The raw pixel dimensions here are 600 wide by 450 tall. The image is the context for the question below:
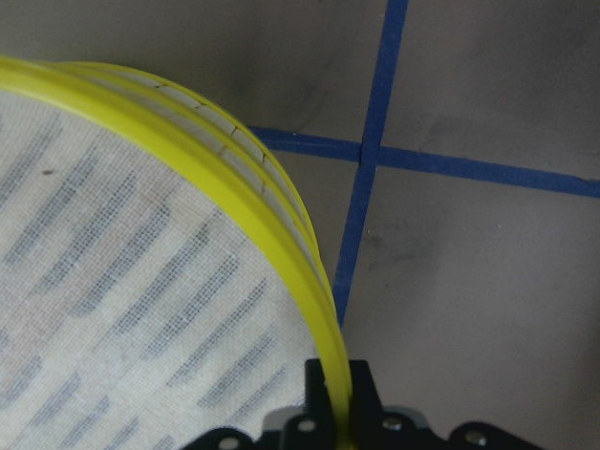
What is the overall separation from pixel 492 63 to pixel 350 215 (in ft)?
0.342

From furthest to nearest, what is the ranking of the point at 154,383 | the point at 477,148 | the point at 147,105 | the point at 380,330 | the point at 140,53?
the point at 380,330
the point at 477,148
the point at 140,53
the point at 154,383
the point at 147,105

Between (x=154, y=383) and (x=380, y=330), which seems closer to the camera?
(x=154, y=383)

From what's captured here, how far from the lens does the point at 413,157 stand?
0.756 feet

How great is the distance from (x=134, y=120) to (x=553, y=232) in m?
0.232

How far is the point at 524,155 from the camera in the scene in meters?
0.233

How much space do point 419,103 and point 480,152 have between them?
4.2 cm

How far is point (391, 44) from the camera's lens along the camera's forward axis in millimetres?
213

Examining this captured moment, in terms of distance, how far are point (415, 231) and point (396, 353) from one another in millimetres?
77

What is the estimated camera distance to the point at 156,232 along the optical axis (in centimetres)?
15.1

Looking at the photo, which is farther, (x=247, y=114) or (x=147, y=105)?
(x=247, y=114)

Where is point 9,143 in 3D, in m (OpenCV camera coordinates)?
(-0.091, -0.025, 0.138)

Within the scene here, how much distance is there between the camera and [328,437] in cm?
10.9

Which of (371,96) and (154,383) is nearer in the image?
(154,383)

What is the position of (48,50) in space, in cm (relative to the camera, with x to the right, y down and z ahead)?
(-11.8, -8.2, 20.7)

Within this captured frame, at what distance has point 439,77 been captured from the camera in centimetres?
21.9

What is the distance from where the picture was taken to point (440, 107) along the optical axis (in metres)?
0.223

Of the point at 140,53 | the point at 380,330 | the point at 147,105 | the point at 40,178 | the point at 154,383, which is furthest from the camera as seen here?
the point at 380,330

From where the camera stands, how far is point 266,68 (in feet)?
0.702

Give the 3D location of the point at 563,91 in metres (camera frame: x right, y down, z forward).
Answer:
(0.135, -0.069, 0.224)

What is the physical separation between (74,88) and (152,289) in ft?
0.245

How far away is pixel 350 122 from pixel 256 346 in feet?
0.396

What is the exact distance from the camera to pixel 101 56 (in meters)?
0.209
